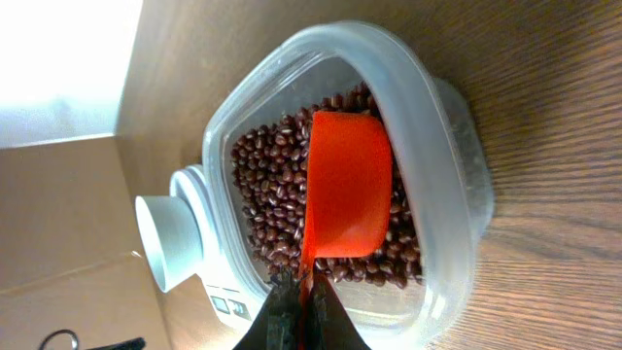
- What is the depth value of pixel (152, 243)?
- 16.6 inches.
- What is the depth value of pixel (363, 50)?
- 3.5 inches.
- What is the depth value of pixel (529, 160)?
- 5.0 inches.
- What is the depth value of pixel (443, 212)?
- 3.2 inches.
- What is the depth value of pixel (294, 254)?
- 6.9 inches.
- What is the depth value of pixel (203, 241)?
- 14.3 inches.
